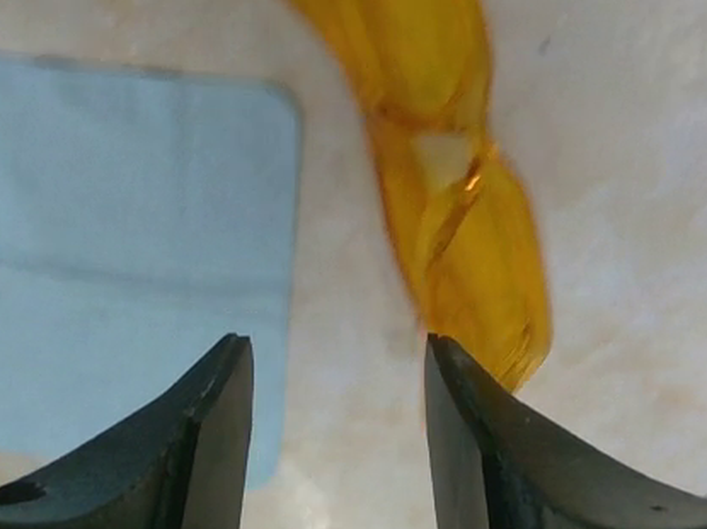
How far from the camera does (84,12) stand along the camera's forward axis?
7.07 inches

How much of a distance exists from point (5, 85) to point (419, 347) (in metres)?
0.135

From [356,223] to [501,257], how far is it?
0.040 meters

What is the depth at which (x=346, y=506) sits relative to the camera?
0.250 metres

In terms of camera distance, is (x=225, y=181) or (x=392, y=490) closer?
(x=225, y=181)

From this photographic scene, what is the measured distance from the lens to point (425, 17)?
174 millimetres

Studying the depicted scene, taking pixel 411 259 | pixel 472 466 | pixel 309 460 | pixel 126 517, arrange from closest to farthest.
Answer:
pixel 126 517 → pixel 472 466 → pixel 411 259 → pixel 309 460

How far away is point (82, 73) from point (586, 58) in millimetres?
126

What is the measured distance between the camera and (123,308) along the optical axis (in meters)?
0.218

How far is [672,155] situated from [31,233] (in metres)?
0.175

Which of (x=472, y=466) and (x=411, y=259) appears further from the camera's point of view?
(x=411, y=259)

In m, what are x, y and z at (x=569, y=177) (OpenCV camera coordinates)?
(0.056, -0.023, 0.192)

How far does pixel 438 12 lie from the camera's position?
17.4 cm

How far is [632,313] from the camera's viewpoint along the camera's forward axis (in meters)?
0.209

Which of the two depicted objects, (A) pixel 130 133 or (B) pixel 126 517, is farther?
(A) pixel 130 133

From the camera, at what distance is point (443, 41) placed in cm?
17.6

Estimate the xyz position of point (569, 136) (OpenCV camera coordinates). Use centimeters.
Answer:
(5.5, -3.2, 18.7)

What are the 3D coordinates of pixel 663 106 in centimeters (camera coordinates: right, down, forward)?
(7.6, -3.9, 18.2)

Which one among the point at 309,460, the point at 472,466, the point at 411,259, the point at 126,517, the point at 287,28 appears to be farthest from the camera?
the point at 309,460

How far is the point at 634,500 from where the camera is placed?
6.9cm

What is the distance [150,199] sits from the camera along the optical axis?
0.661 ft

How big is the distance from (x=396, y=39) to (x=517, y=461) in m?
0.120
